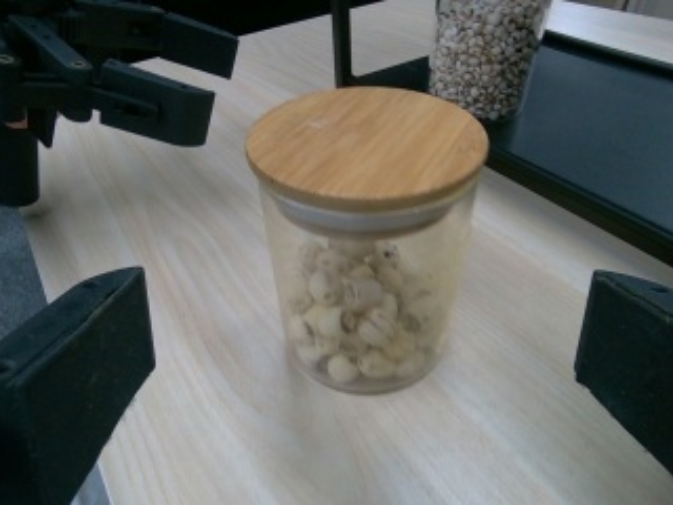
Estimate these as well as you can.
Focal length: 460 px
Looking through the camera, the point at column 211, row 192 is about 0.286 meters away.
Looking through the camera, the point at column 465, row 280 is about 0.225 meters away.
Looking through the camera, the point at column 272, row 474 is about 0.156 meters away.
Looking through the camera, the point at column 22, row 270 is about 1.178 meters away.
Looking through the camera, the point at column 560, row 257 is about 0.234 meters away.
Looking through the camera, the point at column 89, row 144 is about 0.342 meters away.
